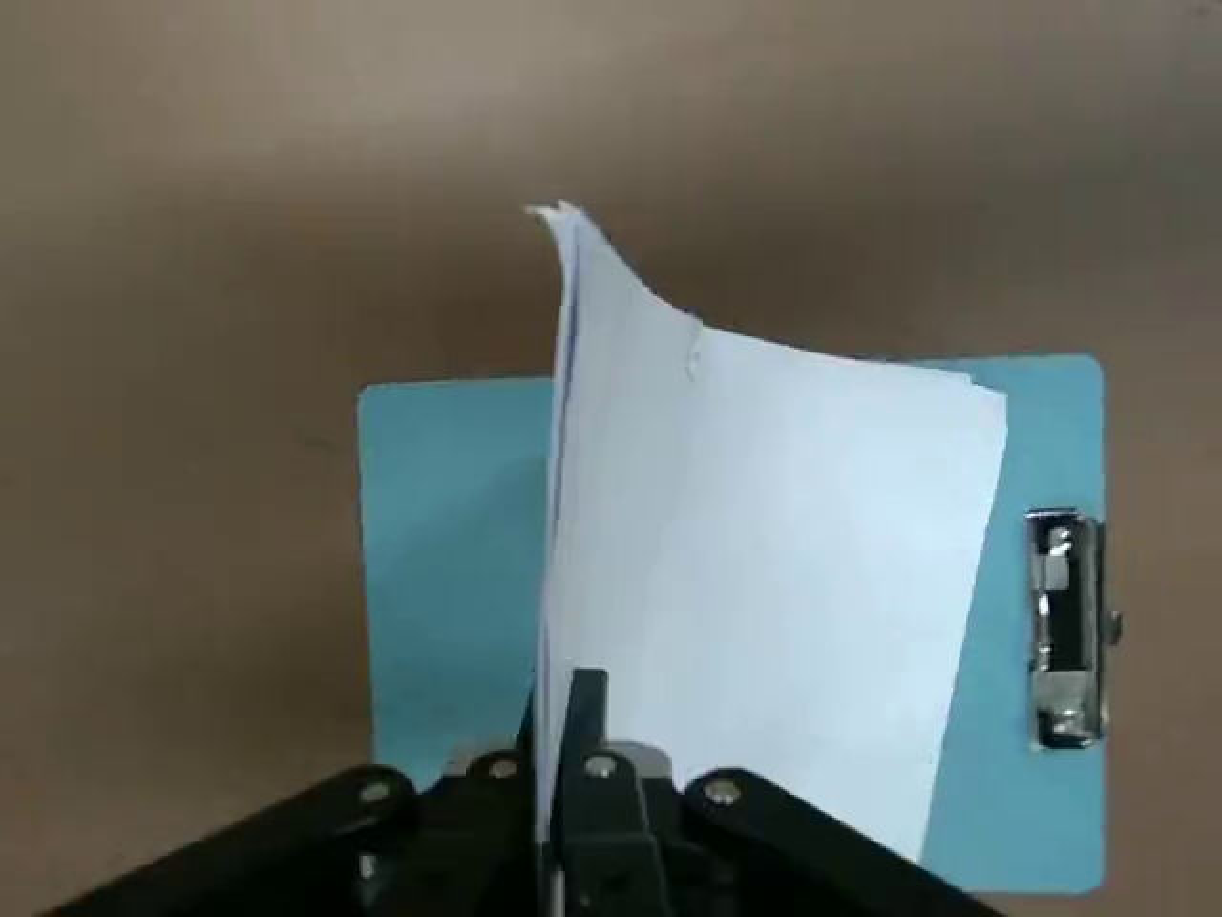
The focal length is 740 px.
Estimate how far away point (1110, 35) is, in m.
0.289
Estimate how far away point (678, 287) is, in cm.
30.8
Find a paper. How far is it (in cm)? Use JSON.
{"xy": [764, 595], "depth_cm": 28.2}
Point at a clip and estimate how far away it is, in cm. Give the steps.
Position in the image: (1068, 633)
Edge pixels: (1069, 508), (1074, 747)
Apparent size = sqrt((1074 - 1069)**2 + (747 - 508)**2) = 239 px
True size ~ 9.6 cm
Depth = focal length * true size / apparent size = 740 * 9.6 / 239 = 29.7 cm
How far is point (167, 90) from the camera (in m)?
0.325
